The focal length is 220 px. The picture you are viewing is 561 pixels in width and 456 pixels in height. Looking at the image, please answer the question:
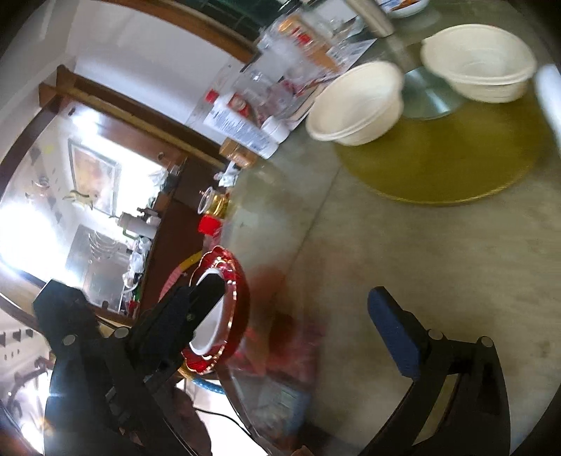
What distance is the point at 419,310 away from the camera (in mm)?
148

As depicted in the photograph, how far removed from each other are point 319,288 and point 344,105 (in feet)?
0.840

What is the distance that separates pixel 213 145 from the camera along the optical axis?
5.433 ft

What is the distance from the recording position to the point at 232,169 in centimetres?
64.5

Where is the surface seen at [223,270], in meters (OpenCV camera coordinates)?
(-0.083, 0.063, 0.319)

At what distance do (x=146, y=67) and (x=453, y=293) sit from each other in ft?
6.797

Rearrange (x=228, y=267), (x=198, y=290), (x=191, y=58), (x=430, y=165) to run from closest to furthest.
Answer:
(x=198, y=290) < (x=430, y=165) < (x=228, y=267) < (x=191, y=58)

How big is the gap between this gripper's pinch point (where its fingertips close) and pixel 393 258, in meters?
0.126

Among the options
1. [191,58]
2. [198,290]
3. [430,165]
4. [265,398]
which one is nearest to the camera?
[198,290]

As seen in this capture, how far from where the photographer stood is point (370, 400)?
140mm

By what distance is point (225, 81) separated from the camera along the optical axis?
1349 millimetres

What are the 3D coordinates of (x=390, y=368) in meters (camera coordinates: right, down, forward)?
(0.100, 0.123, 0.143)

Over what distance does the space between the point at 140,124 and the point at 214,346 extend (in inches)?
65.55

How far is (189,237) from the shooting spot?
1.246 m

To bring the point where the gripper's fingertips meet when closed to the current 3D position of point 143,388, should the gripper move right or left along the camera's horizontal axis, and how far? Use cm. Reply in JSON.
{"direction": "left", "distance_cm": 4.0}

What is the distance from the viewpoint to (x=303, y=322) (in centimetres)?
24.3

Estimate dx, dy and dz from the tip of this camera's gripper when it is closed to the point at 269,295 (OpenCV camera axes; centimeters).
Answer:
(-1.3, 6.1, 18.0)

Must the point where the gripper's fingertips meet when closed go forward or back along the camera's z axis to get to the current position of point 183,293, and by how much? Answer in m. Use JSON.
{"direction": "back", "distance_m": 0.035}

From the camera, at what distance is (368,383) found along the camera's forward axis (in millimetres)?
151

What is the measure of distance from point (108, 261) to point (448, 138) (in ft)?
5.084

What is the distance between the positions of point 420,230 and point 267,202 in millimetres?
290

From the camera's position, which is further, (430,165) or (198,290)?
(430,165)

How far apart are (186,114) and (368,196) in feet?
6.226

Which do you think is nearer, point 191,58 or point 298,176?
point 298,176

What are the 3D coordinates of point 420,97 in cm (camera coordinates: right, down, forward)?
(17.7, -16.4, 18.6)

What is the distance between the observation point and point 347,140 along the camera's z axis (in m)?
0.227

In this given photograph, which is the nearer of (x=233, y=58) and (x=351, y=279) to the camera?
(x=351, y=279)
